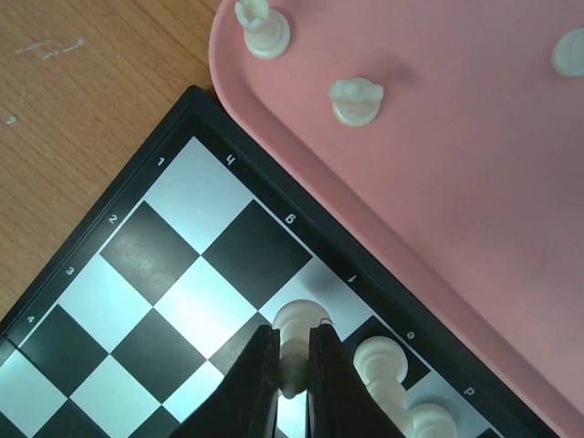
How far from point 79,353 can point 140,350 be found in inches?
1.16

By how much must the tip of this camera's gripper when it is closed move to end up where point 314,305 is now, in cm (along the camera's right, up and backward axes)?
(0.6, 0.6, -1.9)

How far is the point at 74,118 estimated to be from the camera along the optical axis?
0.517 feet

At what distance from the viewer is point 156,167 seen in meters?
0.139

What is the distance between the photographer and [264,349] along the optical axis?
0.076m

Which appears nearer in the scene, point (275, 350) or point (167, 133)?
point (275, 350)

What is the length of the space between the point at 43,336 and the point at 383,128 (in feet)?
0.564

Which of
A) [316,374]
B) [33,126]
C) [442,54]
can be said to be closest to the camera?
[316,374]

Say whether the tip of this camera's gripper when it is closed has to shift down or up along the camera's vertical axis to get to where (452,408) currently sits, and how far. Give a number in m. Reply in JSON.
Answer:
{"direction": "down", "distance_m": 0.040}

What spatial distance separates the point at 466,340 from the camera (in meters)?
0.134

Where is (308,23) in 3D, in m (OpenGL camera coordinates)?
(0.006, 0.075, -0.136)

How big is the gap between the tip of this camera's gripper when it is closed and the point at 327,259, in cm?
4.5

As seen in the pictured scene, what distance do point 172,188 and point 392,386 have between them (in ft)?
0.350

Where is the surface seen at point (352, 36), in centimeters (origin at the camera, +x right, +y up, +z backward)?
(2.3, 6.9, -13.5)

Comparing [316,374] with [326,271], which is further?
[326,271]

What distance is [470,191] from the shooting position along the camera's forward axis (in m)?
0.137

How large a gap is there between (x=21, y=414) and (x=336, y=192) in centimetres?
17.9

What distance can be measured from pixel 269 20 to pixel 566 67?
0.105 m

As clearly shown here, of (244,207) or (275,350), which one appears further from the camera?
(244,207)

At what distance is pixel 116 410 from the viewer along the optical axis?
6.22 inches

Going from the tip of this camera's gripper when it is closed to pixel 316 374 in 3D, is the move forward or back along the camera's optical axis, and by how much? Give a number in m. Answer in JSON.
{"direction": "back", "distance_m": 0.026}

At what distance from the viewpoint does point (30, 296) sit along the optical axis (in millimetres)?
156

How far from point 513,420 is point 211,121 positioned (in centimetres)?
16.1

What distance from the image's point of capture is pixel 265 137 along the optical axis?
135mm

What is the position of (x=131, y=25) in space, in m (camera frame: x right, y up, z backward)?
(-0.067, 0.081, -0.148)

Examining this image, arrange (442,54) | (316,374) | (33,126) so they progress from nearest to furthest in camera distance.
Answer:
(316,374), (442,54), (33,126)

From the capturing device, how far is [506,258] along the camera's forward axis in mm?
139
